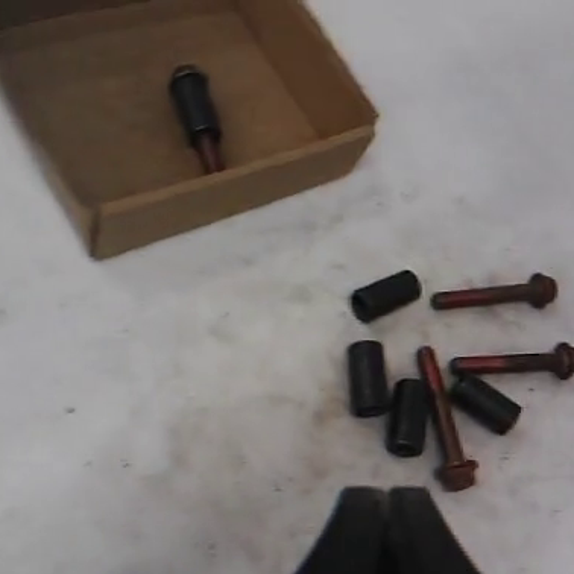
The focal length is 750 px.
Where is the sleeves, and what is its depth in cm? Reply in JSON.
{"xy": [366, 378], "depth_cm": 34.8}
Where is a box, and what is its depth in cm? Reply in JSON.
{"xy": [234, 182], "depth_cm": 35.3}
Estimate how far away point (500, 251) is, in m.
0.435
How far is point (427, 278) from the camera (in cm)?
40.8
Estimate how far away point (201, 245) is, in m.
0.369
